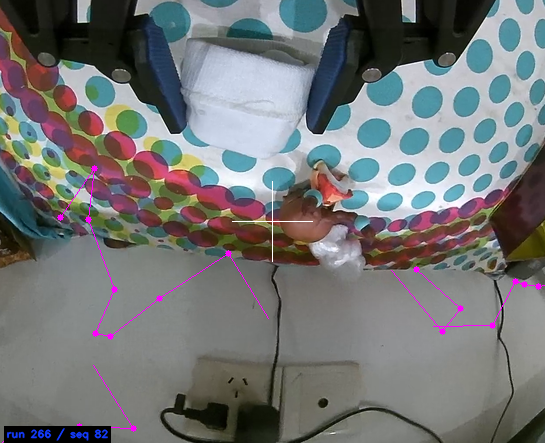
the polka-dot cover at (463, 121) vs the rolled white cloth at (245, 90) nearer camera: the rolled white cloth
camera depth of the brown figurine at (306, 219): 18.5 centimeters
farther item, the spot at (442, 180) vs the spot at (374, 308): the spot at (374, 308)
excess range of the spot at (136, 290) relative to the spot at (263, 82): 16.9 centimeters
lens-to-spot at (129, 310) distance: 24.7 centimeters
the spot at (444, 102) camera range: 14.0 centimeters
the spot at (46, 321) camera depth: 20.9 centimeters
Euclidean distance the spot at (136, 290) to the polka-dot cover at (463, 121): 34.2 centimeters
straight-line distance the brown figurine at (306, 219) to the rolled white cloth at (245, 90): 10.9 centimeters
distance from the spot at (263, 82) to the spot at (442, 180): 18.5 centimeters
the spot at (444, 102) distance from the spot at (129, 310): 33.5 centimeters
